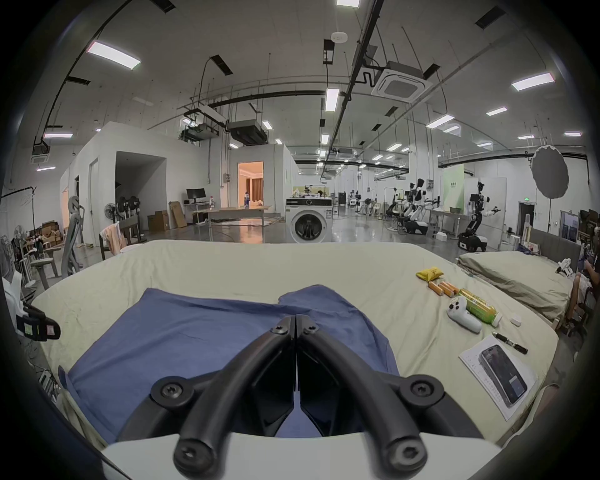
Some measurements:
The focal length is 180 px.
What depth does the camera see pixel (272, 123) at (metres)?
The camera sees pixel (272, 123) at a depth of 7.54 m.

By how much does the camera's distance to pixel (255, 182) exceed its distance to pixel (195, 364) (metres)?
Behind pixel (195, 364), at a greater camera distance, sits pixel (255, 182), by 6.96 m.

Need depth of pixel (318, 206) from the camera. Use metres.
Pixel (318, 206) is at a depth of 2.19 m.

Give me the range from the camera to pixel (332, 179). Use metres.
Looking through the camera, pixel (332, 179) is about 7.76 m away.

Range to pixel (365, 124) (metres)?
The range from the camera to pixel (365, 124) is 7.36 m.

